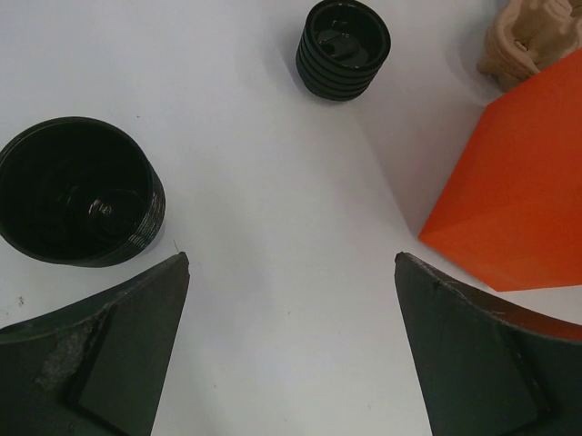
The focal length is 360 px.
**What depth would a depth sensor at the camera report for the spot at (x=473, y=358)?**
about 8.5 centimeters

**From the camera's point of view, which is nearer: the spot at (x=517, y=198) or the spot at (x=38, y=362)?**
the spot at (x=38, y=362)

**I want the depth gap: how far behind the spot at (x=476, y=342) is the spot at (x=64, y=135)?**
about 15.1 centimeters

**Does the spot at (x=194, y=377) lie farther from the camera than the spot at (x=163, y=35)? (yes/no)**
no

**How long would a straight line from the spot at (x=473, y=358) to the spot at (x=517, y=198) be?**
about 23.0 centimeters

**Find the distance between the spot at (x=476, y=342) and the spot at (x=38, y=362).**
about 9.1 centimeters

